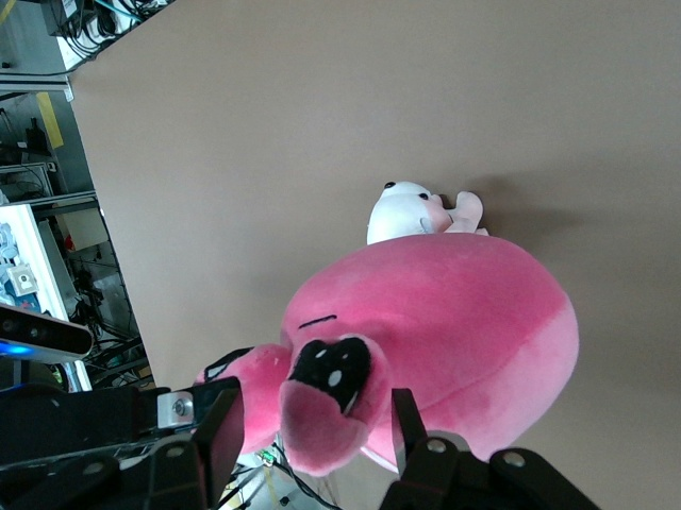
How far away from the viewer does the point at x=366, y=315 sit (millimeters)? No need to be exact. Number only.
218

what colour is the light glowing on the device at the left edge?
it's blue.

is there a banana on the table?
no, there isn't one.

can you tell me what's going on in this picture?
two soft plush toys, a big one and a smaller one, are on a plain tabletop near a black gripper, with cables and equipment off to the left.

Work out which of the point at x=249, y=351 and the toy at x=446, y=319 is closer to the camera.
toy at x=446, y=319

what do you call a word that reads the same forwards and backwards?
it's called a palindrome.

